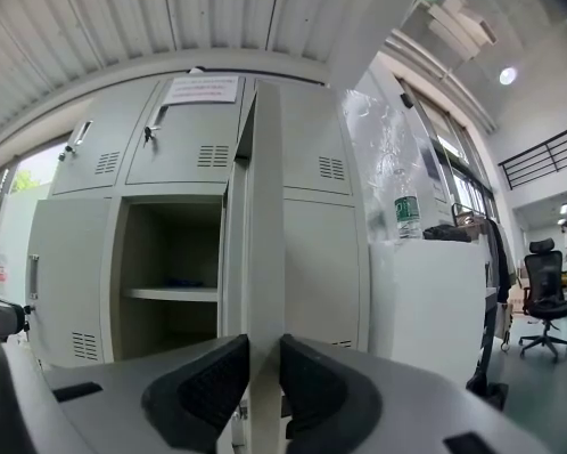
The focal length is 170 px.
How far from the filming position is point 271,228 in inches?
4.34

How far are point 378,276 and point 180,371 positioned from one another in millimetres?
434

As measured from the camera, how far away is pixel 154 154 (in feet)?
1.116

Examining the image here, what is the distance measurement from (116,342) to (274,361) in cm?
40.0

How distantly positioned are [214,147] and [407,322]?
1.988 ft

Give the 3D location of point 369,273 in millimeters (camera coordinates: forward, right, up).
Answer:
(389, 211, -107)

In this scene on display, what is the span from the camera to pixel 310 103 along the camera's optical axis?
19.67 inches

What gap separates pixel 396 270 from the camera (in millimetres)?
343

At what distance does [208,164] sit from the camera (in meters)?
0.364

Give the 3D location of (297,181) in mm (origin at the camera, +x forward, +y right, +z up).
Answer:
(402, 34, 105)

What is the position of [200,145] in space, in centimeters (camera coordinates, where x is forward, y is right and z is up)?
(37.3, -19.3, 20.1)

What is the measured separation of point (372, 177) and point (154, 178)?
22.48 inches

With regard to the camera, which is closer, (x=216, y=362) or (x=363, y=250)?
(x=216, y=362)

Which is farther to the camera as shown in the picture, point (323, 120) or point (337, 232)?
point (323, 120)

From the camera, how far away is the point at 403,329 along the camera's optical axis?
314mm

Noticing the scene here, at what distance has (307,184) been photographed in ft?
1.335

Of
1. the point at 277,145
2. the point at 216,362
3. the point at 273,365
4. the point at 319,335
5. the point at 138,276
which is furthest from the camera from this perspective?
the point at 138,276

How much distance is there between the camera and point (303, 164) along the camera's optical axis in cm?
42.0

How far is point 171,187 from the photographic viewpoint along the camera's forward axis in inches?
12.96

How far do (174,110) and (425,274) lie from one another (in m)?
0.779

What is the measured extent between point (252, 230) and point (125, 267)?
403 mm

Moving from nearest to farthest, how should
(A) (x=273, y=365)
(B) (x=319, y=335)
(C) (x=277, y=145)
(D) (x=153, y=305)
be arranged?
1. (A) (x=273, y=365)
2. (C) (x=277, y=145)
3. (B) (x=319, y=335)
4. (D) (x=153, y=305)

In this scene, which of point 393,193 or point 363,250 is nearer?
point 363,250
